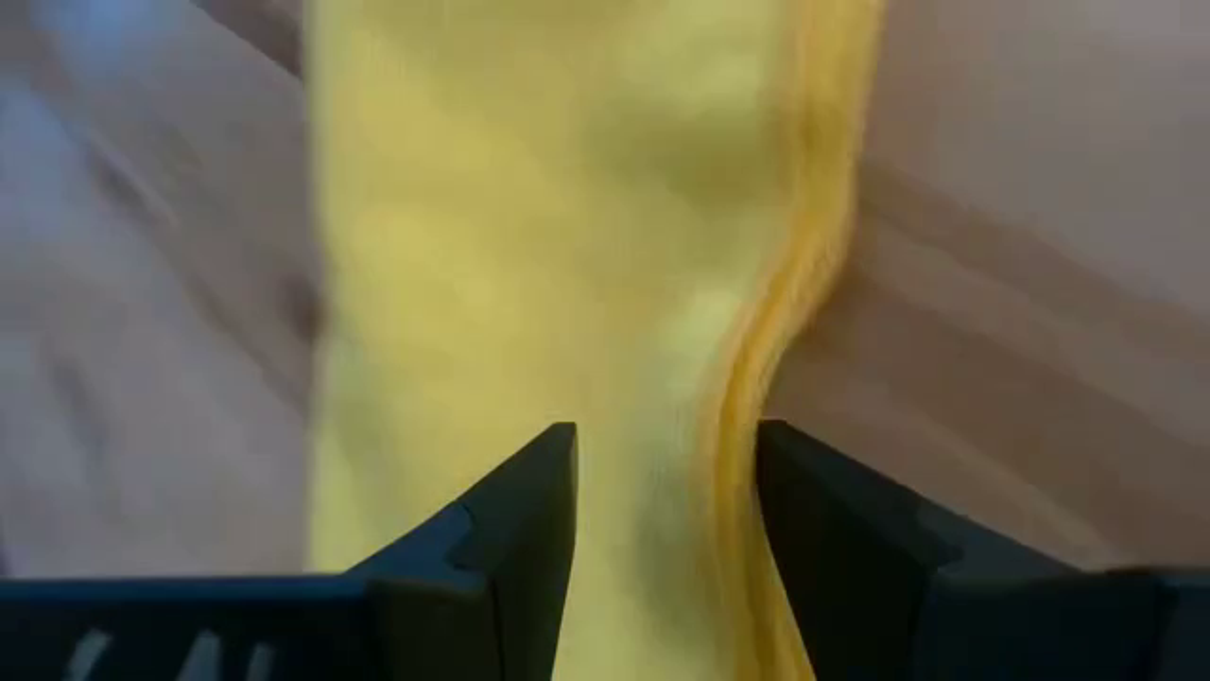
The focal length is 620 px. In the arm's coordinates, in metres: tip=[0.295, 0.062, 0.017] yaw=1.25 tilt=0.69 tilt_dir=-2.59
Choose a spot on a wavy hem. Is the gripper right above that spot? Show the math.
Wavy hem: at (757, 360)
Where the gripper would land: (706, 441)
Offset right in the picture ≈ 0.009 m
Offset up in the picture ≈ 0.015 m
Picture right, in the arm's axes = (cos(yaw), sin(yaw)) = (cos(1.25), sin(1.25)) = (0.315, 0.949)
Picture up, in the arm's axes = (-sin(yaw), cos(yaw)) = (-0.949, 0.315)
Move = offset right × picture right + offset up × picture up = 0.009 × (0.315, 0.949) + 0.015 × (-0.949, 0.315) = (-0.011, 0.013) m
Target = tip + move = (0.295, 0.062) + (-0.011, 0.013) = (0.284, 0.075) m
Distance to move = √((-0.011)² + 0.013²) = 0.017 m
Lined up (within 0.02 m)? 0.017 < 0.02, so yes
